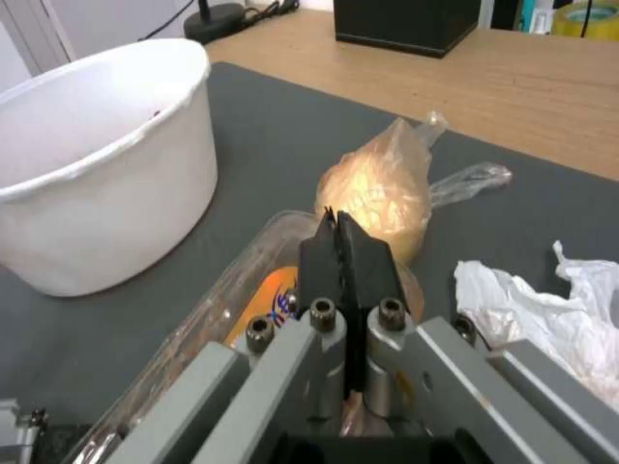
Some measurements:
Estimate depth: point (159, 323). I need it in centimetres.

22.9 centimetres

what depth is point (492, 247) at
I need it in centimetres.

22.7 centimetres

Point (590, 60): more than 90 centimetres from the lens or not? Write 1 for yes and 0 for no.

0

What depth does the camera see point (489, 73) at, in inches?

15.8 inches

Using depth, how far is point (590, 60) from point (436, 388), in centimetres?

47.2 centimetres

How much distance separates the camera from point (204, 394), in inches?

2.6 inches

